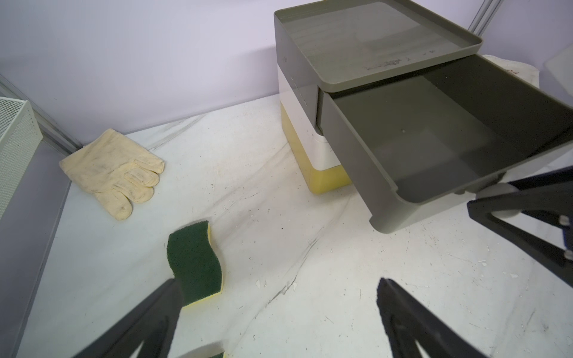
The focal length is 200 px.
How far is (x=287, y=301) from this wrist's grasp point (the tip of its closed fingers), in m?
0.23

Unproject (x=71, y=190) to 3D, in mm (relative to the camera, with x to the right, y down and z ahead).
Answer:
(-450, 29, 430)

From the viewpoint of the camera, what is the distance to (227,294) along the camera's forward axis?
0.30 meters

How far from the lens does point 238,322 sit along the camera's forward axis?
0.28 meters

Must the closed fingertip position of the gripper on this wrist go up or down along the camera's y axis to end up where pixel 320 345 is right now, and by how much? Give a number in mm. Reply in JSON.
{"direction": "down", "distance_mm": 158}

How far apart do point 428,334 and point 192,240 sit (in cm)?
33.1

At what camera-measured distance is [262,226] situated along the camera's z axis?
35.8 cm

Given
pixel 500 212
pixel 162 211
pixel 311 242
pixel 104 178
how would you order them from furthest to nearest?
pixel 104 178, pixel 162 211, pixel 311 242, pixel 500 212

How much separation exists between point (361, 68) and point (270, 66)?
1.175ft

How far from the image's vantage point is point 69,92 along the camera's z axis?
0.44 metres

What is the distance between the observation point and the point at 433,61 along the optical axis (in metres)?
0.23

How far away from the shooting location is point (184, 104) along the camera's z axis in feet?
1.76

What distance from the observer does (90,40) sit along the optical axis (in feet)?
1.27

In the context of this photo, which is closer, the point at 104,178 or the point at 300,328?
the point at 300,328

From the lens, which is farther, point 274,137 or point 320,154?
point 274,137

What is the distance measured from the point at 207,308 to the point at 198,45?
484mm

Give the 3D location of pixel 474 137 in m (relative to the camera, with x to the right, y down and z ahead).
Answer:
(0.231, -0.043, 0.241)

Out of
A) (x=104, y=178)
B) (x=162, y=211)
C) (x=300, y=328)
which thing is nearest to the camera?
(x=300, y=328)

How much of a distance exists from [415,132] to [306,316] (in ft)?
0.90

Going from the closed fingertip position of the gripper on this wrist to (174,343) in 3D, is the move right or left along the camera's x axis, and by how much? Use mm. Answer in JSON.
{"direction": "left", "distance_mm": 146}

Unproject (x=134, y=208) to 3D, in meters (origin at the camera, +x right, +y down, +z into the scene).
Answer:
(-0.287, 0.060, 0.393)

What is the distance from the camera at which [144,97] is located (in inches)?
19.47

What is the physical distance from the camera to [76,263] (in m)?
0.34

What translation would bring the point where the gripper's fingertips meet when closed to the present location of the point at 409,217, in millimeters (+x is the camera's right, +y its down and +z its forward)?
(101, -19, 64)

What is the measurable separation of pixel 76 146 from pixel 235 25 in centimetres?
49.5

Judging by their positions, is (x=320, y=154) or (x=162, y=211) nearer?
(x=320, y=154)

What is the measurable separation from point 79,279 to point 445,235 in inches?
23.80
